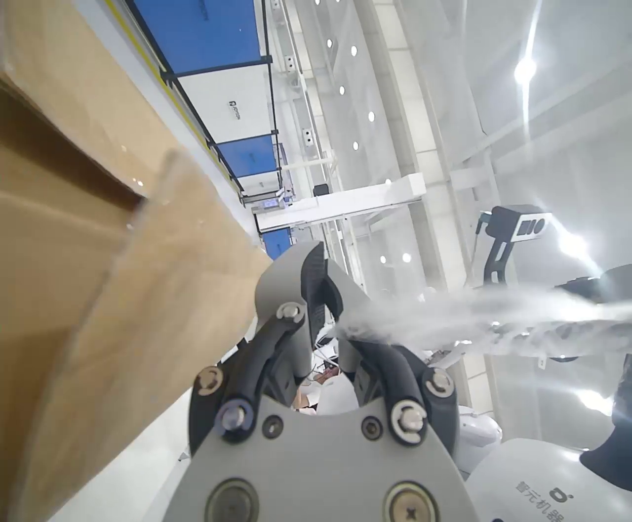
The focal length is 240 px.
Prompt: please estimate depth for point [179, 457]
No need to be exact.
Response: Close to 38cm.

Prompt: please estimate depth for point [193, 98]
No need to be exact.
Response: Close to 269cm.

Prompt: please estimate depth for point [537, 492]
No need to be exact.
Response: Close to 24cm.

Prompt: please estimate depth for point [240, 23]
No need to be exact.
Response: Close to 198cm.

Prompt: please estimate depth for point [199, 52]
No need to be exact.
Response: Close to 215cm.

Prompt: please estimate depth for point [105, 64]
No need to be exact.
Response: Close to 13cm.

